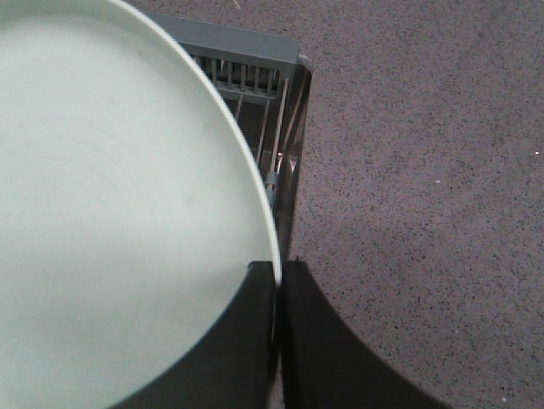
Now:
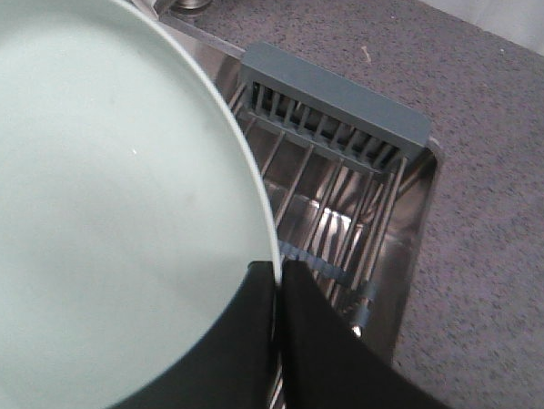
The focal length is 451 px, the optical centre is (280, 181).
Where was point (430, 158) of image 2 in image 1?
[306, 72]
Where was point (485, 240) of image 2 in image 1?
[354, 119]
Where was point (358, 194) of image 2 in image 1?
[261, 123]
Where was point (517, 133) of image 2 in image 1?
[369, 35]
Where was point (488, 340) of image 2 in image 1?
[366, 187]
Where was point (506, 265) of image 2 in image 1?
[373, 133]
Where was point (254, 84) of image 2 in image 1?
hidden
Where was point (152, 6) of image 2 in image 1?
hidden
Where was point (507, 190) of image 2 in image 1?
[366, 80]
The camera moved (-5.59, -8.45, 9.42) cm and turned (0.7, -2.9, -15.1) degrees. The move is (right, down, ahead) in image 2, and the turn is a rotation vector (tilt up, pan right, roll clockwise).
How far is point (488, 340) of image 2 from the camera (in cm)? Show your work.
Match in image 1: (366, 187)
Lens distortion: small
With the camera's turn undone = (366, 187) rotated by (-0.7, 2.9, 15.1) degrees = (384, 218)
Parallax in y = 218 - 340 = -122 px
Pixels from centre = 218 - 181 = 37 px
Depth = (focal length * move down - pixels from centre * move ahead) / parallax = (451 * (-8.45) - 37 * 9.42) / (-122) = (-3810.95 - 348.54) / (-122) = -4159.49 / (-122) = 34.1 cm
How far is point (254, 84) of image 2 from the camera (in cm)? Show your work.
Match in image 1: hidden, so can't triangulate
Depth by eye ≈ 44.4 cm
